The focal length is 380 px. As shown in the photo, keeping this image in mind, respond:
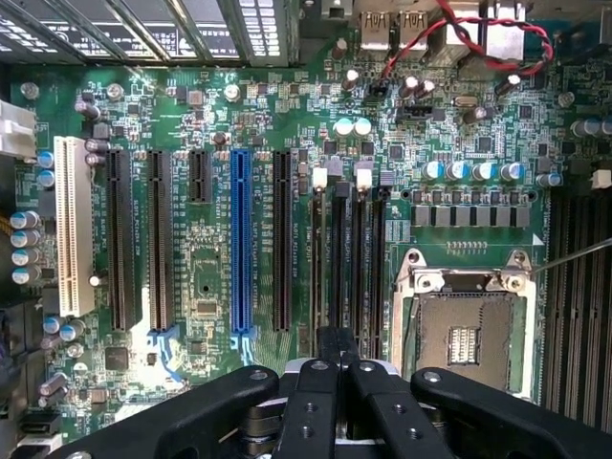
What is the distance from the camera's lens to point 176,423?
0.081m

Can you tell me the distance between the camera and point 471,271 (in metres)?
0.196

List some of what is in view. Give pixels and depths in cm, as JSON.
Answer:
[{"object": "ram", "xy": [337, 257], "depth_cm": 19.4}]

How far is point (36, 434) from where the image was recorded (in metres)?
0.196

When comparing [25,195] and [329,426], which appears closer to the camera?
[329,426]

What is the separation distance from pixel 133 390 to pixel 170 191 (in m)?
0.108

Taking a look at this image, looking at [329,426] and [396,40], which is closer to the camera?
[329,426]

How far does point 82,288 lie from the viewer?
184 mm

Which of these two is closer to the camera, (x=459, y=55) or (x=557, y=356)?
(x=459, y=55)

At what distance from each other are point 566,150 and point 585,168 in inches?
0.52

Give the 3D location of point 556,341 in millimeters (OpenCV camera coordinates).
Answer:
(135, 58, 200)

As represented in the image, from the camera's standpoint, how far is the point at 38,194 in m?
0.188

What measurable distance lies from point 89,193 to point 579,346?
0.888ft

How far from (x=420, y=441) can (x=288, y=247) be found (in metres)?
0.125

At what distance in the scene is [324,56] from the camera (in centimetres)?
19.0

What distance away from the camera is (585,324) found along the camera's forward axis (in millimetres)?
202

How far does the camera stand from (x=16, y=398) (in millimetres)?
178

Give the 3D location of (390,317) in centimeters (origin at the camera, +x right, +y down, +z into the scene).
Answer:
(4.5, 4.4, 19.9)
